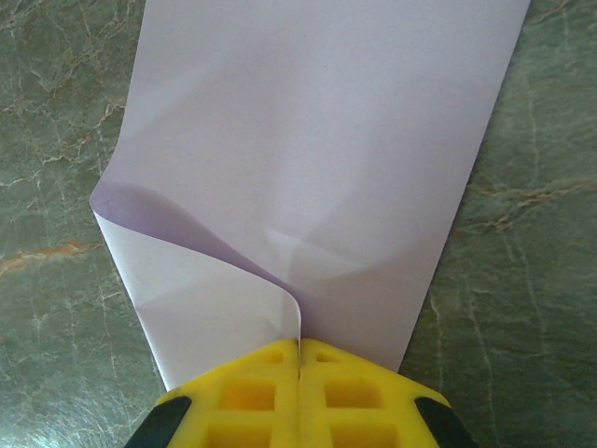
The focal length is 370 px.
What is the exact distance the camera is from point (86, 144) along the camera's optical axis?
0.390 ft

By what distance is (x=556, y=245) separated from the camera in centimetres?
6.9

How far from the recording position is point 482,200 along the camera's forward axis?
73 millimetres

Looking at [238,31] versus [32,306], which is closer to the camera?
[238,31]

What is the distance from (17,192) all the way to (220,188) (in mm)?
94

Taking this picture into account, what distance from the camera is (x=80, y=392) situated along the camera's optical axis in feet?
0.43

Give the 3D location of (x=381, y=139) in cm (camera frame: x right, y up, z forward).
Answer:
(1.7, 1.8, 8.0)

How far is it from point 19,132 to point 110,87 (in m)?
0.05

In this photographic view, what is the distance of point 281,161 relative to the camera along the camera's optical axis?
0.09 metres

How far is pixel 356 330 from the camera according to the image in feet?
0.28

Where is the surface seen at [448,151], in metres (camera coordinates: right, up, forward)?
(0.030, 0.014, 0.075)

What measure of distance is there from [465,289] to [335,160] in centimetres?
4.0

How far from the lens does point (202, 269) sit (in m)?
0.10

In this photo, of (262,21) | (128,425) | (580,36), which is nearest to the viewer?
(580,36)

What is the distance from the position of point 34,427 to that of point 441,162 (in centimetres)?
17.9

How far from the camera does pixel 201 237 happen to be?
0.10 metres

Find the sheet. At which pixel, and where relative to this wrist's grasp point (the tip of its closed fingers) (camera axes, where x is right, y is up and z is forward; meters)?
[316,140], offset (0.003, 0.054, -0.008)

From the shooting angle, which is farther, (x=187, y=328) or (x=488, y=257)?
(x=187, y=328)
